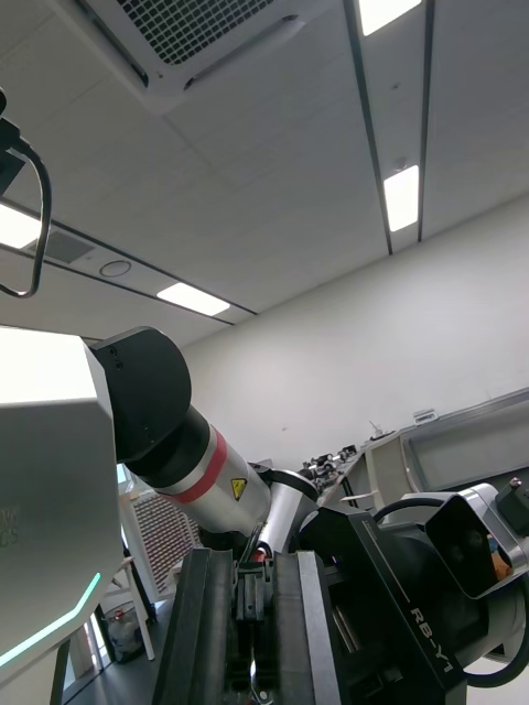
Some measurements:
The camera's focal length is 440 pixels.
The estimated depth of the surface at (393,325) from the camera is 4.72 meters.
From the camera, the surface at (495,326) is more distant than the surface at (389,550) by 4.06 meters.
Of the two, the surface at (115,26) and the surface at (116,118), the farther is the surface at (116,118).
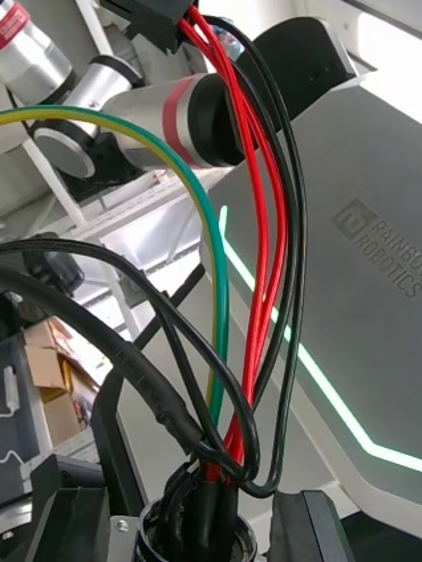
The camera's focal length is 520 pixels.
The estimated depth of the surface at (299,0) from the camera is 3.33 meters.
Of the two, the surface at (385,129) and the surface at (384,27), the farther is the surface at (384,27).
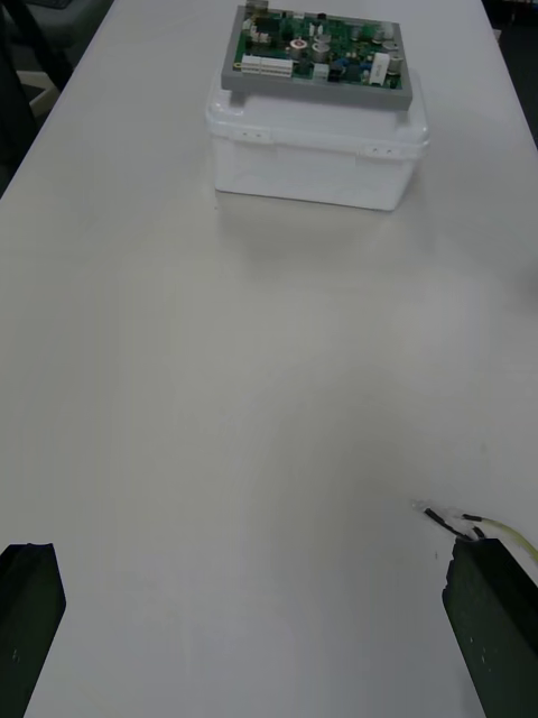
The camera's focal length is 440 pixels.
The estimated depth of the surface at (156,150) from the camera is 0.61 meters.
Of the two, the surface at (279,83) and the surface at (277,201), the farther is the surface at (277,201).
